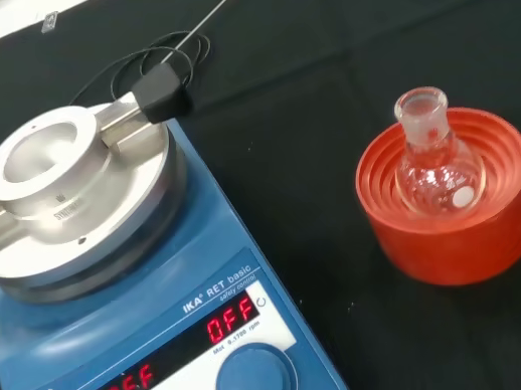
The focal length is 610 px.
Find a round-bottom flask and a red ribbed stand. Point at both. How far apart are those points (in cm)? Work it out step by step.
Round-bottom flask: at (438, 167), depth ≈ 33.2 cm
Red ribbed stand: at (453, 236), depth ≈ 31.3 cm
Difference across the image ≈ 3.5 cm
Depth difference = 33.2 - 31.3 = 1.9 cm
Straight-line distance = √(difference across the image² + depth difference²) = √(3.5² + 1.9²) = 4.0 cm
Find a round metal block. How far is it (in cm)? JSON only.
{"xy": [61, 187], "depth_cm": 35.2}
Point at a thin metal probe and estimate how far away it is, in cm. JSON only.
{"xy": [217, 6], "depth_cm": 66.9}
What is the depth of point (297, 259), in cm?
39.6
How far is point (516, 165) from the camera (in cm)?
33.0
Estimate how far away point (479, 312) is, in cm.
32.9
